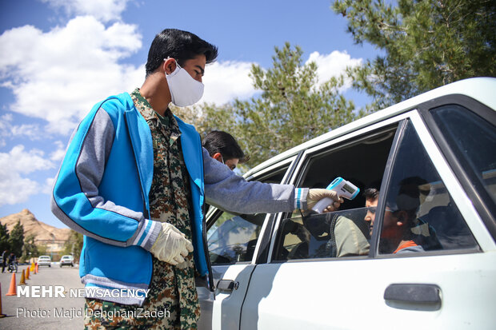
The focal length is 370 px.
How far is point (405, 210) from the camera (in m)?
1.440
